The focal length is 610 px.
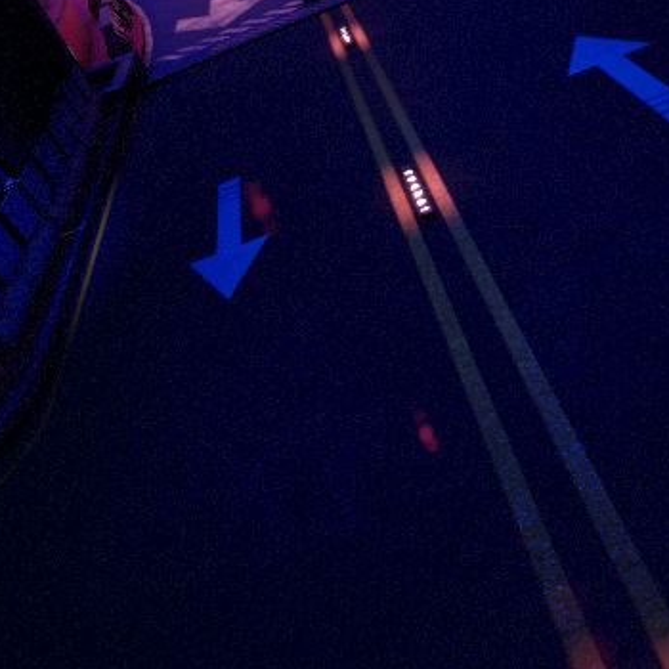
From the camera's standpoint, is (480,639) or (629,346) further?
(629,346)

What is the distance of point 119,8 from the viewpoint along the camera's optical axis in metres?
18.6

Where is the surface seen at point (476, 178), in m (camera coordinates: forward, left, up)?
(7.27, -1.72, 1.87)

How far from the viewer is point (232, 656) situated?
4.31 metres

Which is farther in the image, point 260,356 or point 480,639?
point 260,356

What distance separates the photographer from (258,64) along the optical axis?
12814mm

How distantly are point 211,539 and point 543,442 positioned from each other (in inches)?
109

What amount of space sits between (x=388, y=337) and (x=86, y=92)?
10340 millimetres

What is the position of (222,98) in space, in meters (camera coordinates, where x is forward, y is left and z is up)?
(12.13, 2.18, 4.65)

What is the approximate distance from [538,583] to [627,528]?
70cm

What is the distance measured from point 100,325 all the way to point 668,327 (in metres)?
6.44

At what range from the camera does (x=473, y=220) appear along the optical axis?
6.74m

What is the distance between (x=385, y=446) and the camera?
5.08 metres

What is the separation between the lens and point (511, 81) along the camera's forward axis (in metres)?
8.63

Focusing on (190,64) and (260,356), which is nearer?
(260,356)

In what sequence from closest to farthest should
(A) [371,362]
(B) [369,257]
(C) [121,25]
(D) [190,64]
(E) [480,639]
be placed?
1. (E) [480,639]
2. (A) [371,362]
3. (B) [369,257]
4. (D) [190,64]
5. (C) [121,25]

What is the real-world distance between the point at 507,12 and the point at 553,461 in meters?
8.80

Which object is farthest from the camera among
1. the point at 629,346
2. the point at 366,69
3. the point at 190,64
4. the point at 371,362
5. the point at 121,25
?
the point at 121,25

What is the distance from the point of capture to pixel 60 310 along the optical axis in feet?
27.0

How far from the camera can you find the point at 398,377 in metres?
5.55

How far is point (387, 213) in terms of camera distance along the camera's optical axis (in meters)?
7.43

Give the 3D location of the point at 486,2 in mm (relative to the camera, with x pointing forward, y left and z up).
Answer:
(10924, -2749, 5969)

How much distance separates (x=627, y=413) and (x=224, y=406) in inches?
143
